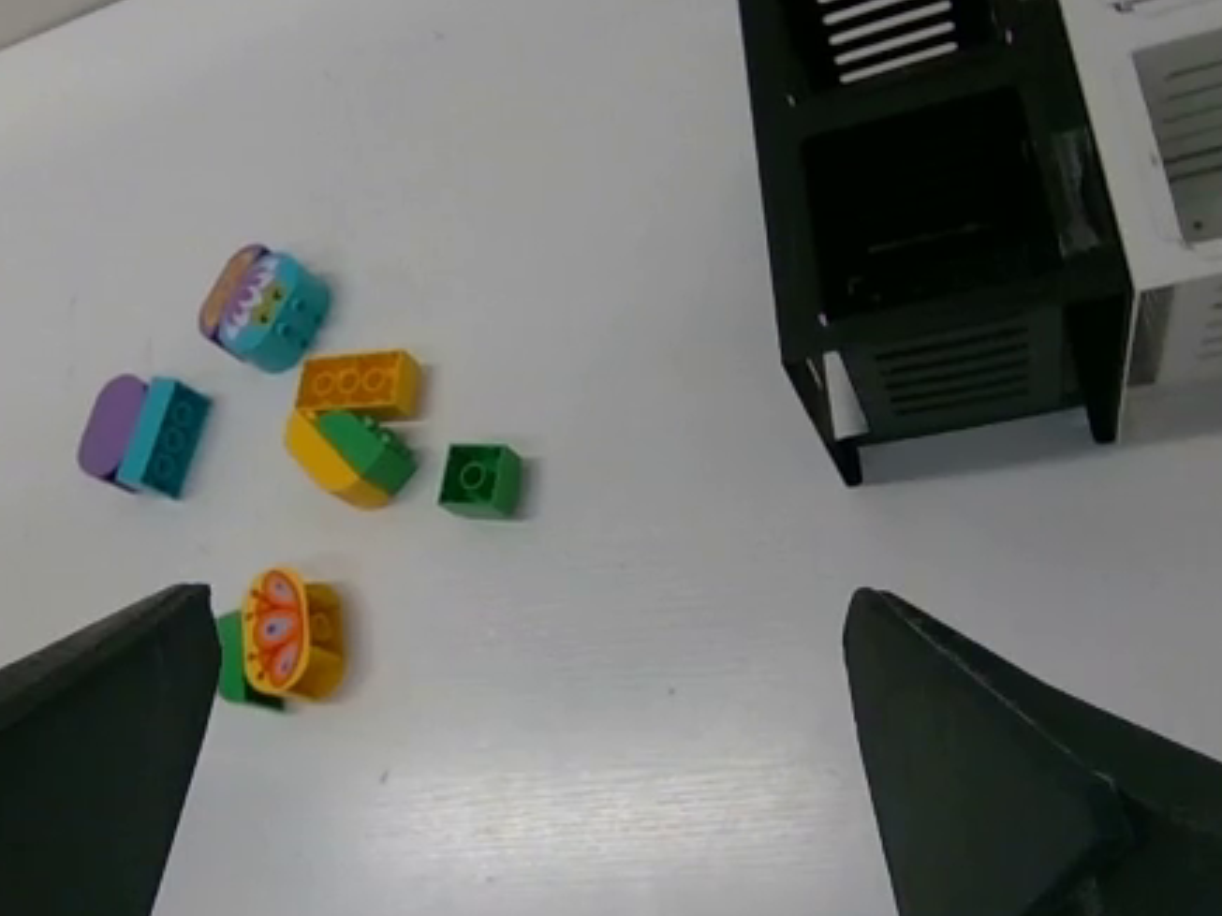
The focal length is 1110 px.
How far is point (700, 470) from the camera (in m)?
0.507
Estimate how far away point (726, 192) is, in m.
0.553
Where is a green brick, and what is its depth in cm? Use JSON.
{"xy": [478, 484], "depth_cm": 53.1}
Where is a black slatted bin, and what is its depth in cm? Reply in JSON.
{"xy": [948, 259], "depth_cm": 46.3}
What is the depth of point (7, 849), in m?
0.096
